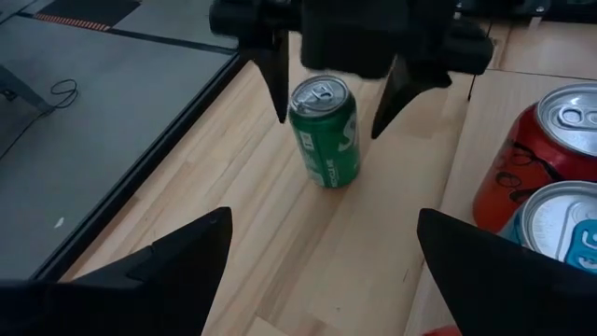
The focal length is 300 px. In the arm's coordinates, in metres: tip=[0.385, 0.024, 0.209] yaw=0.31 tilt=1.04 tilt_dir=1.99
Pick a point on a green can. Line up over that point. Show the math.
Green can: pixel (325, 130)
Spot straight below the gripper: below the picture
Gap right in the picture ≈ -0.005 m
Gap up in the picture ≈ 0.148 m
Picture right, in the arm's axes = (cos(yaw), sin(yaw)) = (cos(0.31), sin(0.31)) = (0.952, 0.305)
Picture up, in the arm's axes = (-sin(yaw), cos(yaw)) = (-0.305, 0.952)
Move = gap right * picture right + gap up * picture up = -0.005 * (0.952, 0.305) + 0.148 * (-0.305, 0.952) = (-0.050, 0.139) m
New position = tip + move = (0.385, 0.024) + (-0.050, 0.139) = (0.335, 0.163) m
Distance to move = sqrt((-0.050)^2 + 0.139^2) = 0.148 m
Lined up to begin with (within 0.02 m)? 0.148 >= 0.02, so no
